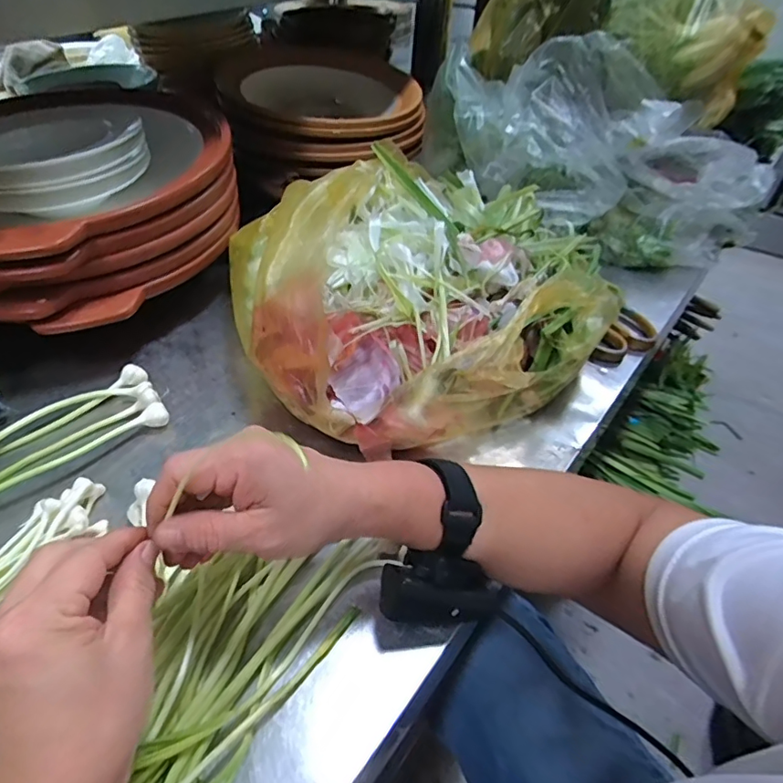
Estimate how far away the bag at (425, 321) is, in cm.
53.1
